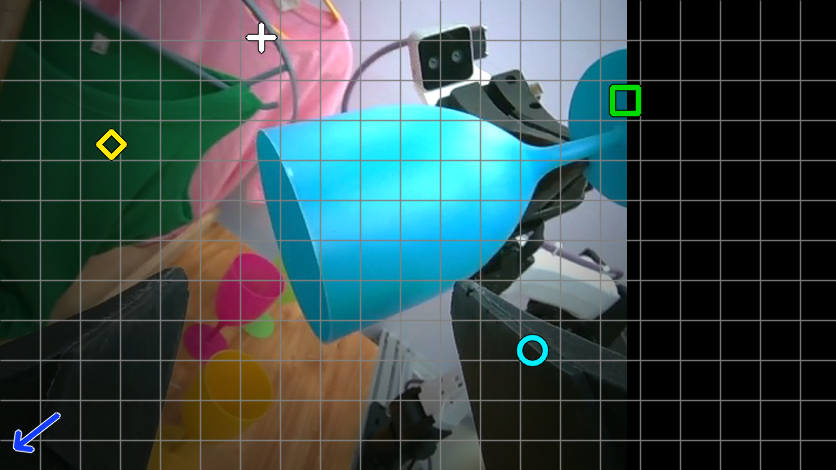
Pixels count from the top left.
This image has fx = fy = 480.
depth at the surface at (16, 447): 2.7 inches
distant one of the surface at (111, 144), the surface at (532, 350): the surface at (111, 144)
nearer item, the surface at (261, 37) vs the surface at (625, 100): the surface at (625, 100)
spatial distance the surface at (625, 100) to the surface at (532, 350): 7.1 inches
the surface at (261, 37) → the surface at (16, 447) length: 28.5 inches
